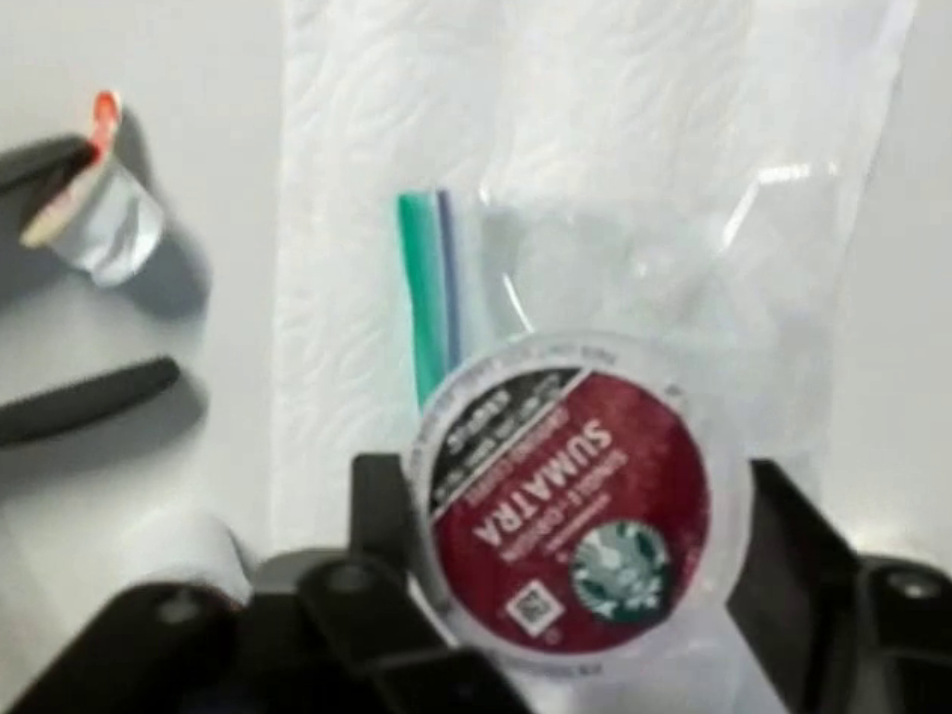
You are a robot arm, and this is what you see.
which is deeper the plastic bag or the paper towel the plastic bag
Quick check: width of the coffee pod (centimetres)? about 4.7 centimeters
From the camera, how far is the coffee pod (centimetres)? about 15.1 centimeters
